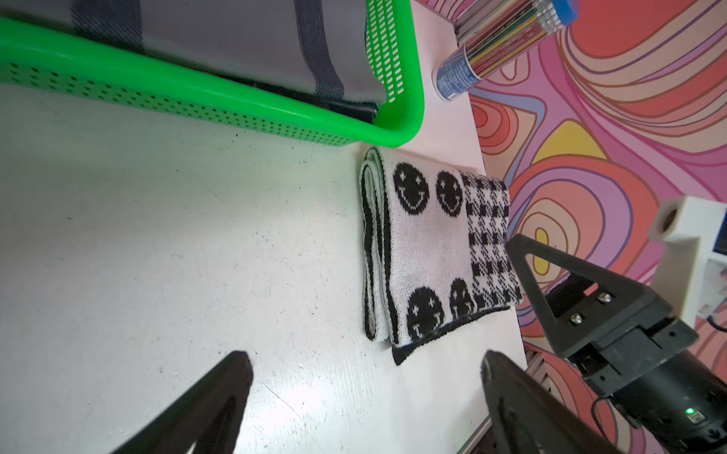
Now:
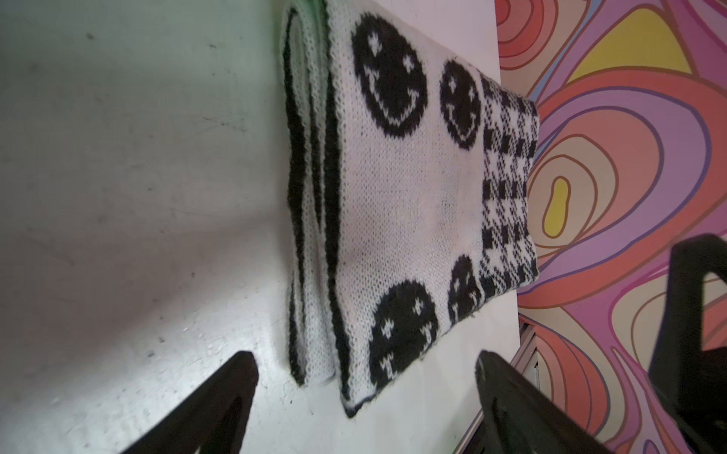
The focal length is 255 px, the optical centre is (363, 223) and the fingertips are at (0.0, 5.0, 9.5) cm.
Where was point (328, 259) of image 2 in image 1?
[385, 272]
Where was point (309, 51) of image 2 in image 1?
[375, 183]
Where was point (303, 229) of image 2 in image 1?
[372, 260]
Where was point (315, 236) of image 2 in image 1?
[378, 262]
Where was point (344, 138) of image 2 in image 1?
[392, 218]
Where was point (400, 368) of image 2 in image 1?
[423, 332]
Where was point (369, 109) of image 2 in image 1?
[401, 204]
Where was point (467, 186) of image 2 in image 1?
[457, 237]
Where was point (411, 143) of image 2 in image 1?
[422, 217]
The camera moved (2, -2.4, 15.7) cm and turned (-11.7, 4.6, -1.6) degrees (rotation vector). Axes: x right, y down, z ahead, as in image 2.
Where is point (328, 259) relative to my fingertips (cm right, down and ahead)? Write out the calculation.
Match in image 1: (385, 272)
Lens distortion: small, but non-square pixels can throw off triangulation
Estimated depth ≈ 13.2 cm
Right of the camera = (x − centre x) × depth / focal length = (328 − 363) × 13.2 / 255 = -1.8 cm
Down from the camera = (y − centre y) × depth / focal length = (259 − 223) × 13.2 / 255 = 1.9 cm
From the fingertips = (right, down, depth) − fingertips = (-1.8, 1.9, 13.2) − (0.0, 5.0, 9.5) = (-1.8, -3.1, 3.7) cm
Is that point where the fingertips would close? no
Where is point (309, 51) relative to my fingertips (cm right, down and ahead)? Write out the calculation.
Match in image 1: (375, 183)
Lens distortion: small
Corrected for the turn = (375, 183) rotated by (11.7, -4.6, 1.6) degrees = (356, 127)
Shift in y = 127 − 51 = 76 px
Pixels from centre = 127 − 223 = -96 px
Depth = (focal length × move down − pixels from centre × move ahead) / shift = (255 × (-2.4) − (-96) × 15.7) / 76 = (-612 − (-1507.2)) / 76 = 895.2 / 76 = 11.8 cm
Right of the camera ≈ -2.5 cm
Down from the camera ≈ -7.5 cm
From the fingertips = (right, down, depth) − fingertips = (-2.5, -7.5, 11.8) − (0.0, 5.0, 9.5) = (-2.5, -12.5, 2.3) cm
Is that point where the fingertips would close? no
